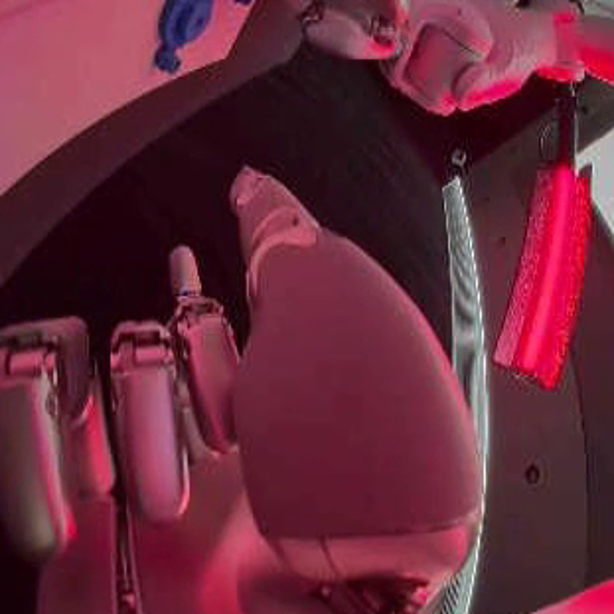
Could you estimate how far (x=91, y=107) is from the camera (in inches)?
5.78

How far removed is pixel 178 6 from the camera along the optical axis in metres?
0.142

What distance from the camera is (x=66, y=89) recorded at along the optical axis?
10.9 cm

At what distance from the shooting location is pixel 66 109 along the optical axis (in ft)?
0.395

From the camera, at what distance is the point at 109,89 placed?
0.504ft

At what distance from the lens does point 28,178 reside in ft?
0.411

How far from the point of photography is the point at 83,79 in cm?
11.9

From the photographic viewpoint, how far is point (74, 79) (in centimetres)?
11.0

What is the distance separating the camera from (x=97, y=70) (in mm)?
126
